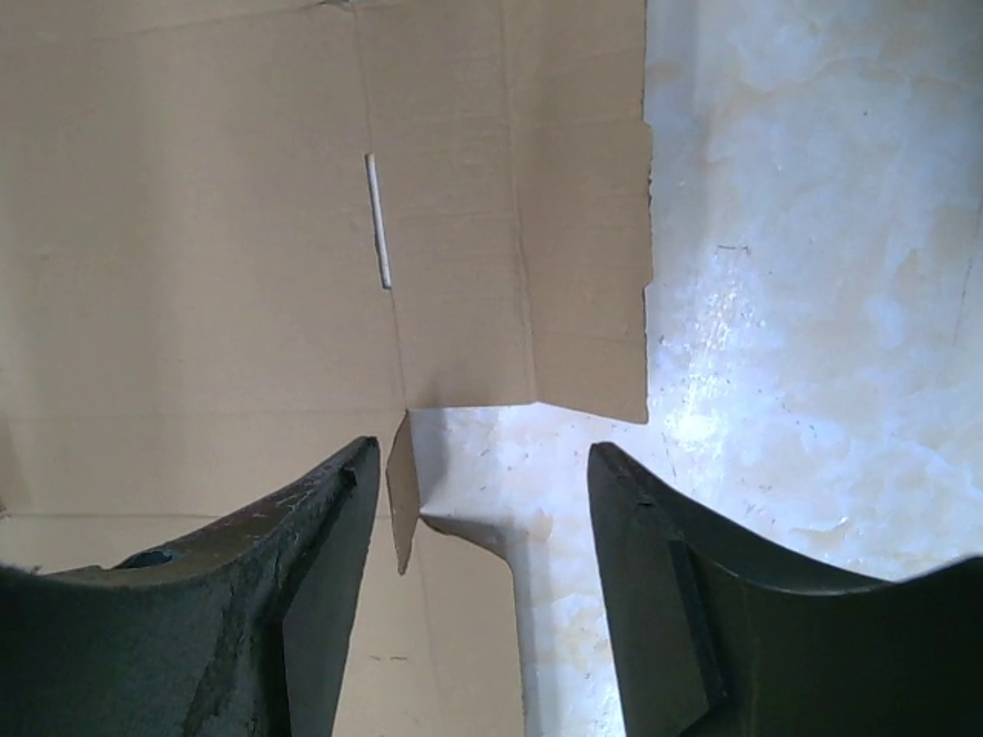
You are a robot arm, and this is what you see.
gripper pushed 340 mm where it points... still short of the box at 298,223? Write 1 for yes and 0 for no.
0

Gripper pointing at the box at 298,223 with under 50 mm of offset from its axis? Write 1 for yes and 0 for no.
0

